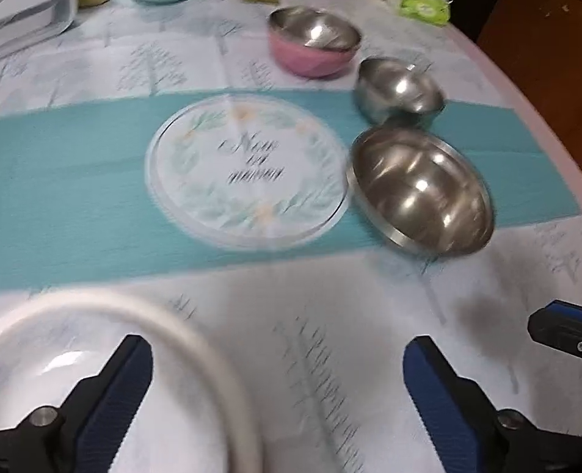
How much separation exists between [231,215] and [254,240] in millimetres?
32

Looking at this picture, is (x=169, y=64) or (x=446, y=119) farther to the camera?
(x=446, y=119)

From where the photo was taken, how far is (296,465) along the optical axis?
22.2 cm

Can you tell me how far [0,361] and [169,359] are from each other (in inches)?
4.70

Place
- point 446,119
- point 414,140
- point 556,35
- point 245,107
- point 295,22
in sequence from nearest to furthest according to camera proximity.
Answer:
point 414,140, point 245,107, point 295,22, point 446,119, point 556,35

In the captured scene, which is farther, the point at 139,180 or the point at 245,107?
the point at 245,107

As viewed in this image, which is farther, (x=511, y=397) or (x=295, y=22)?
(x=295, y=22)

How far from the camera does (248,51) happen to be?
18.75 inches

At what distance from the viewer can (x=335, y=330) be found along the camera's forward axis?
0.931ft

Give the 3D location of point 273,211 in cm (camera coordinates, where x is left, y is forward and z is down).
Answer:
(1.6, 33.3, -2.2)

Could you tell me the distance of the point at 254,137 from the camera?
1.250ft

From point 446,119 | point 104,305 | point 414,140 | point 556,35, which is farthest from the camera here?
point 556,35

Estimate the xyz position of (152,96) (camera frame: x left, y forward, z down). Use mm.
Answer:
(157, 389, -162)

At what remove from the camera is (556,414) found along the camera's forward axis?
27.4 centimetres

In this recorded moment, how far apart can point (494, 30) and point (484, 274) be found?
2259 millimetres

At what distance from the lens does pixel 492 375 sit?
0.29m

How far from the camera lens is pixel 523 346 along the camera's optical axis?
30.9cm

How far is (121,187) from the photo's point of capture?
31.5 centimetres

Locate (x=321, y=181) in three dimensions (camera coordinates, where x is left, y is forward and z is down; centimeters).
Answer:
(-3.0, 36.5, -5.4)

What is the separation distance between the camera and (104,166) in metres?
0.32

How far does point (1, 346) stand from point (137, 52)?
1.337ft

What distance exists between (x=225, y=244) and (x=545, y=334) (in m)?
0.24

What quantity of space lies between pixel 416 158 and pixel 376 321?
0.586ft
